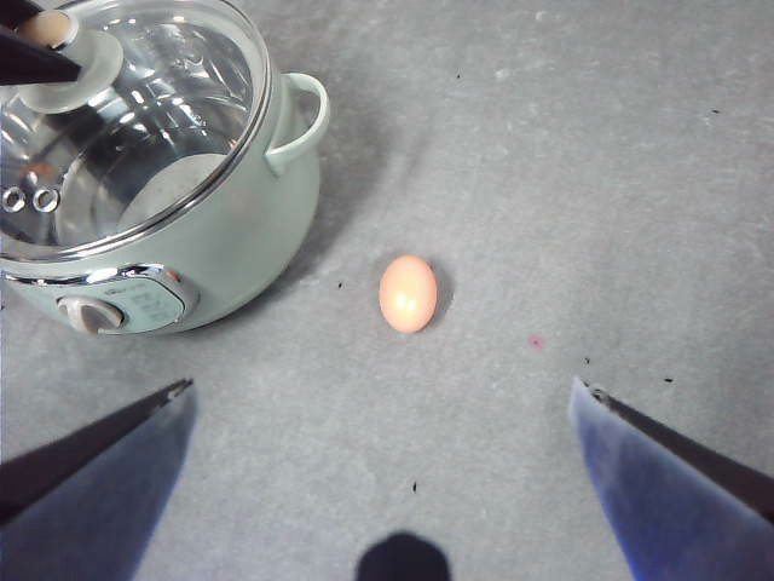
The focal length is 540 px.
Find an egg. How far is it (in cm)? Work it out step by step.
Position in the image: (406, 287)
Endpoints: (408, 256), (408, 332)
Size in the image = 332 - 256 = 76 px
True size ≈ 5.6 cm
Distance = focal length × true size / size in the image = 540 × 5.6 / 76 = 39.8 cm
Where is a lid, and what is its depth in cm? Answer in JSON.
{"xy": [111, 151], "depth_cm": 45.1}
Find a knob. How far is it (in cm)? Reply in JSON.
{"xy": [90, 315], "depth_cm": 35.2}
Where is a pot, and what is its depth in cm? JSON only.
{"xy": [160, 176], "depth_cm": 48.0}
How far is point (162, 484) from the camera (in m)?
0.107
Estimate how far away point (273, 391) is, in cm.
40.8
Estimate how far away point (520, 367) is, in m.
0.388
